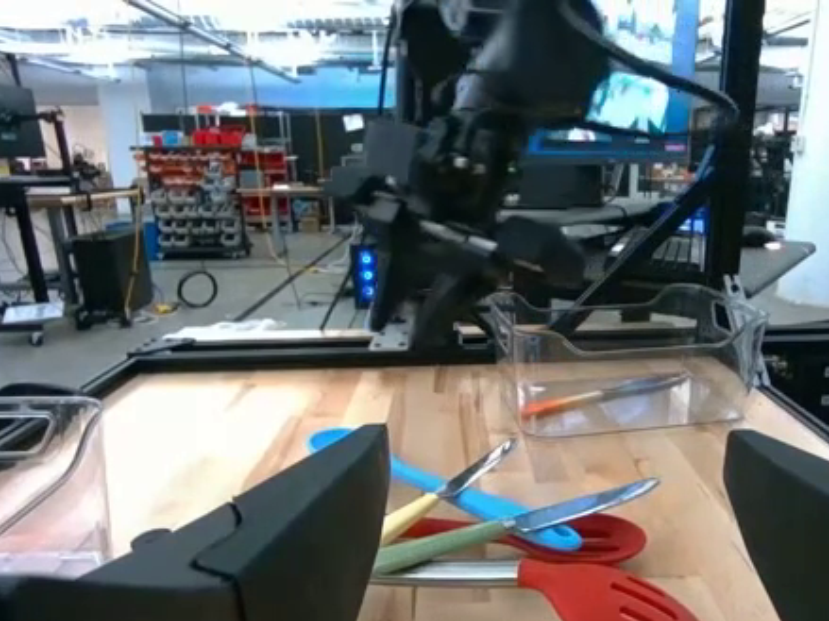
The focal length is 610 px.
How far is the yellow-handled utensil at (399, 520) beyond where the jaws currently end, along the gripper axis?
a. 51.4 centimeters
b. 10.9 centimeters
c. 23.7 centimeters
c. 23.7 centimeters
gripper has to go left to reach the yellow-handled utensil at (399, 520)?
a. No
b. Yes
b. Yes
